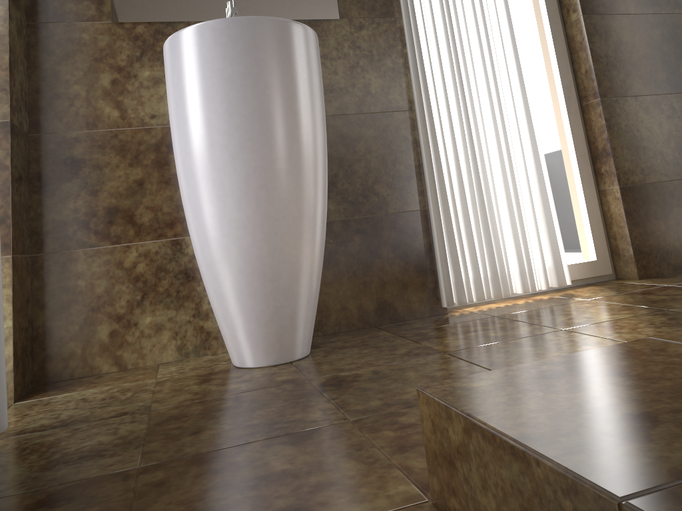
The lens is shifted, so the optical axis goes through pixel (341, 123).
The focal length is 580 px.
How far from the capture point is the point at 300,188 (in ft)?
4.94

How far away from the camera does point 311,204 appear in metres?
1.53

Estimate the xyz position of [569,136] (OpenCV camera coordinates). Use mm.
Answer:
(943, 53, 2372)

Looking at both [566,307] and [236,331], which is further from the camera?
[566,307]

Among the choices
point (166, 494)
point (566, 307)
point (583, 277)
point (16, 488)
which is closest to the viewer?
point (166, 494)

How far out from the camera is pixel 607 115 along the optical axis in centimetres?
230

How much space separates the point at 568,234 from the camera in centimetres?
472

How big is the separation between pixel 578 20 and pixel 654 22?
36cm

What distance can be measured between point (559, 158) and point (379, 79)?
3196 millimetres

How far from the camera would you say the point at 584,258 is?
247 centimetres

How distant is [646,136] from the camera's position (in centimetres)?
233

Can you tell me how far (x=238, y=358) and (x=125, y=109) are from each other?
841 millimetres

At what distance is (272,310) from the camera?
1.46m

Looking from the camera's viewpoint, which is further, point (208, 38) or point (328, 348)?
point (328, 348)

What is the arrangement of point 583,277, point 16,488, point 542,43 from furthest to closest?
point 542,43 > point 583,277 > point 16,488

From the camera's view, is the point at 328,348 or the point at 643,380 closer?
the point at 643,380

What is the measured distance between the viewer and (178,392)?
51.5 inches

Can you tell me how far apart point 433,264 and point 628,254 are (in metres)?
0.83

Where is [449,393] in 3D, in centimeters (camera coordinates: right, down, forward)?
(12, 30, 63)

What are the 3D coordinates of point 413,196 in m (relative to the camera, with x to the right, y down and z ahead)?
(0.26, 0.26, 2.01)

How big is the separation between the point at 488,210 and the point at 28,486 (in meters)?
1.55

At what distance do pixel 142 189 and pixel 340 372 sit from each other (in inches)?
33.5

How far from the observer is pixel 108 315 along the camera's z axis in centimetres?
168
